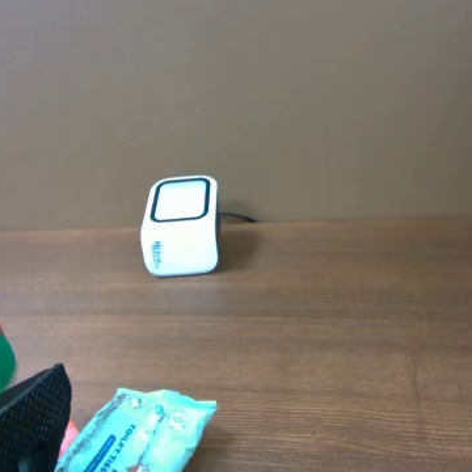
the white barcode scanner real width: 94 millimeters
estimated depth of the white barcode scanner: 508 millimeters
